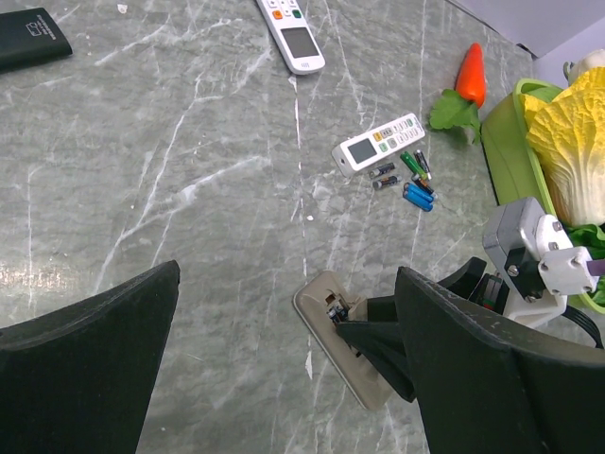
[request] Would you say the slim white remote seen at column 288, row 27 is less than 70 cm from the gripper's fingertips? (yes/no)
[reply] yes
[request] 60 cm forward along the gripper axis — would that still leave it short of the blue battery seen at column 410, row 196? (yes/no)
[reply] no
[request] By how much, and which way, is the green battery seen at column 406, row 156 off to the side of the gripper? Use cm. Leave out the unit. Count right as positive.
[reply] 13.5
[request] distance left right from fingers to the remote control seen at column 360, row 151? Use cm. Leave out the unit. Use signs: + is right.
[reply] 6.8
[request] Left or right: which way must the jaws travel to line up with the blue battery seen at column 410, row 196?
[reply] right
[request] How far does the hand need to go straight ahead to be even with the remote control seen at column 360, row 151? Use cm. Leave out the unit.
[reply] 24.6
